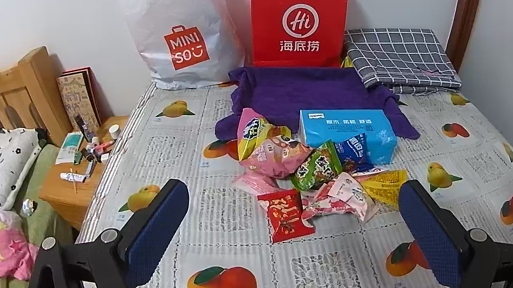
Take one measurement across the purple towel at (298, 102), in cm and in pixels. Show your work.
Actual span ≈ 34.5 cm
Opposite edges: (233, 103), (397, 102)
Span in pixels = √((397 − 233)² + (103 − 102)²) = 164 px
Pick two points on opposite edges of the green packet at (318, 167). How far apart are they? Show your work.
Actual span ≈ 7.9 cm
Opposite edges: (294, 185), (337, 154)
Span in pixels = √((337 − 294)² + (185 − 154)²) = 53 px
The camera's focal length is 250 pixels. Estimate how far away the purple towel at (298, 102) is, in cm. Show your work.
Depth = focal length × actual span / span in pixels = 250 × 34.5 / 164 = 52.6 cm
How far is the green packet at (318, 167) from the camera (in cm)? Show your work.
Depth = focal length × actual span / span in pixels = 250 × 7.9 / 53 = 37.3 cm
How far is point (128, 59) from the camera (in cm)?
65.2
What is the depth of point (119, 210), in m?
0.291
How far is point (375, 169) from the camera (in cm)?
38.4
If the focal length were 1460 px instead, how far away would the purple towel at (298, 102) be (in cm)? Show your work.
Depth = focal length × actual span / span in pixels = 1460 × 34.5 / 164 = 307.1 cm
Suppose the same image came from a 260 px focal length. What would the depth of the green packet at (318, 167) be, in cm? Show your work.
Depth = focal length × actual span / span in pixels = 260 × 7.9 / 53 = 38.8 cm
